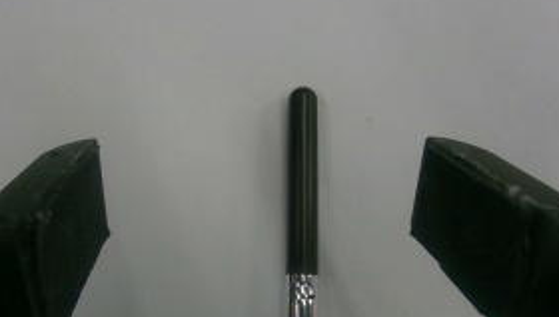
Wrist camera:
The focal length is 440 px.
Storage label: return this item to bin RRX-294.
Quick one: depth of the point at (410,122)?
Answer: About 184 millimetres
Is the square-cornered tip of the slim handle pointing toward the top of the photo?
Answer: It points up, but the tip is rounded.
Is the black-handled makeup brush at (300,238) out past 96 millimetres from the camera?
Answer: Yes
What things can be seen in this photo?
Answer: A slim black handle with a silver metallic part lies on a plain grey surface between two dark gripper fingers.
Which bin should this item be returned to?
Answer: It should be returned to bin RRX-294.
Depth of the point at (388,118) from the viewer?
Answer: About 184 millimetres
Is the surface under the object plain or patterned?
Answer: Plain
